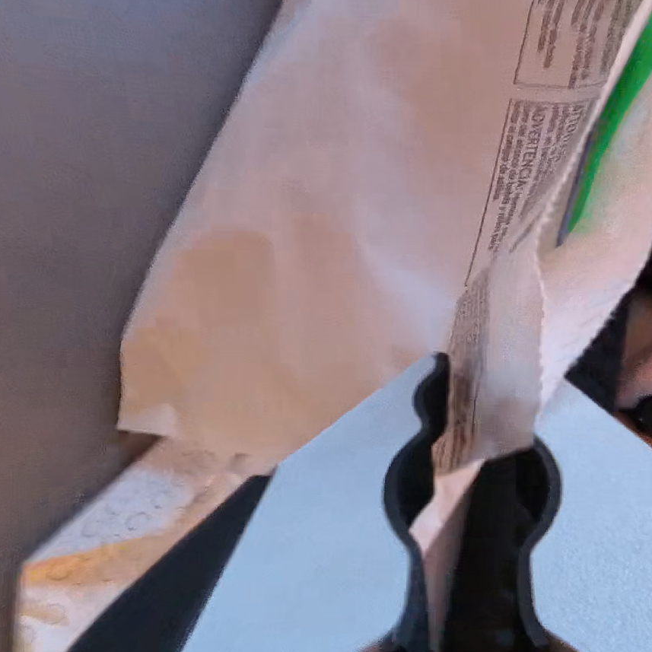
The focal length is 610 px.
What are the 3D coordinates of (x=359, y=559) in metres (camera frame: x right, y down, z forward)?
(0.005, 0.031, 0.079)

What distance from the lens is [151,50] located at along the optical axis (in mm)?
250

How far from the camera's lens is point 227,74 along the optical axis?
10.38 inches

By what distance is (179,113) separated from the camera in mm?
252

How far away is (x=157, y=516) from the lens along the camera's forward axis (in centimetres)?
21.1

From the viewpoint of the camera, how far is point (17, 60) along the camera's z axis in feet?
0.745

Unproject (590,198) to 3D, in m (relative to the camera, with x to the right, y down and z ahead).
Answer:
(0.051, -0.024, 0.113)

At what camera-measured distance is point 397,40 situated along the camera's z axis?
0.638 feet

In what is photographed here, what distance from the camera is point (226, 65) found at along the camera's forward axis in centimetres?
26.4

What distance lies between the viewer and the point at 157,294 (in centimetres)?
22.2

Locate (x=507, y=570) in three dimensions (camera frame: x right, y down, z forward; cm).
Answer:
(9.3, 12.5, 28.4)

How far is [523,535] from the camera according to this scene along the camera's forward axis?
0.953 ft
